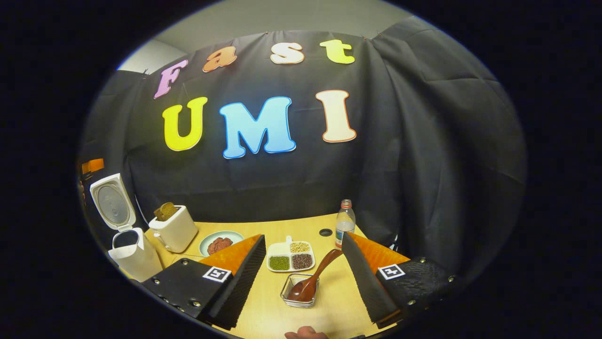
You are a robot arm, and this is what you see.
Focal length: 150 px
Operator: the depth at the point at (x=273, y=183)? Answer in a sentence.
Robot: The point at (x=273, y=183) lies at roughly 0.676 m from the camera.
Operator: Please report the distance between the lens and the point at (x=423, y=184). Answer in a sentence.
Robot: The distance from the camera to the point at (x=423, y=184) is 0.519 m.
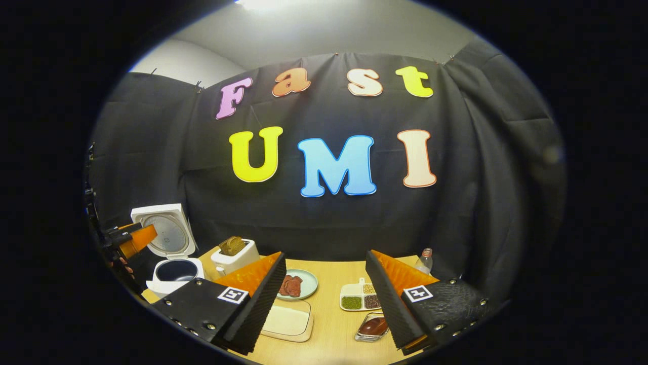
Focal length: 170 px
Operator: the depth at the point at (x=247, y=177)? Answer in a sentence.
Robot: The point at (x=247, y=177) lies at roughly 0.751 m from the camera.
Operator: Please report the distance between the lens and the point at (x=194, y=166). Answer in a sentence.
Robot: The distance from the camera to the point at (x=194, y=166) is 0.782 m.
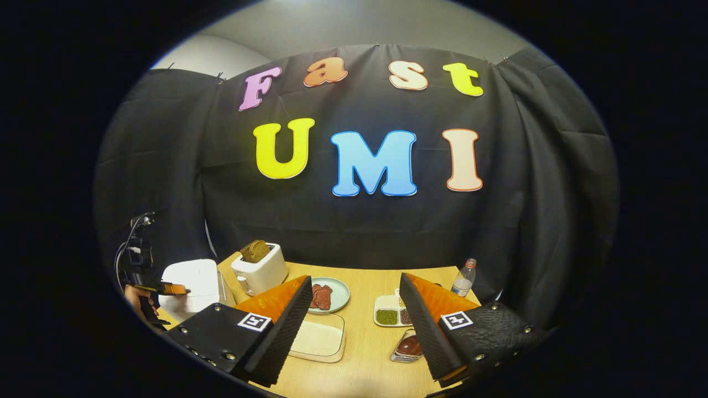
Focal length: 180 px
Operator: the depth at the point at (x=234, y=188)? Answer in a sentence.
Robot: The point at (x=234, y=188) lies at roughly 0.762 m from the camera.
Operator: Please report the distance between the lens and the point at (x=306, y=110). Answer in a sentence.
Robot: The distance from the camera to the point at (x=306, y=110) is 0.673 m.
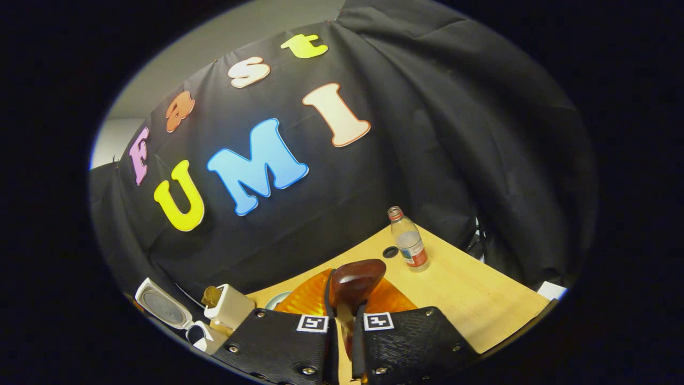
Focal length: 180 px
Operator: the depth at the point at (x=463, y=232)? Answer in a sentence.
Robot: The point at (x=463, y=232) lies at roughly 0.660 m from the camera.
Operator: Please report the distance between the lens and the point at (x=473, y=121). Answer in a sentence.
Robot: The distance from the camera to the point at (x=473, y=121) is 0.421 m.
